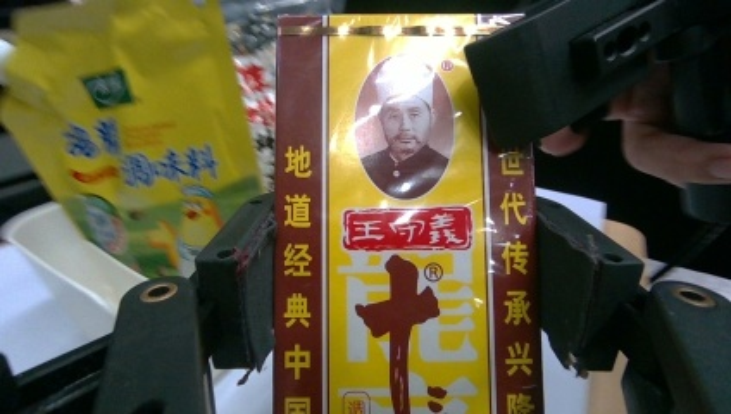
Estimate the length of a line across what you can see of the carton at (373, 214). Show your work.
Real span ≈ 5.3 cm
Endpoints: (276, 214), (533, 214)
Span in the image = 533 − 276 = 257 px
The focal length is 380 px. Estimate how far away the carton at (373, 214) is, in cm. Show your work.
Depth = focal length × real span / span in the image = 380 × 5.3 / 257 = 7.8 cm
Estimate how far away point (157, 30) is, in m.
0.190
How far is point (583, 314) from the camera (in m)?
0.064
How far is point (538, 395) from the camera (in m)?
0.075
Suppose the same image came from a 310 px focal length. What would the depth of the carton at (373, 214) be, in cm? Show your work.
Depth = focal length × real span / span in the image = 310 × 5.3 / 257 = 6.4 cm
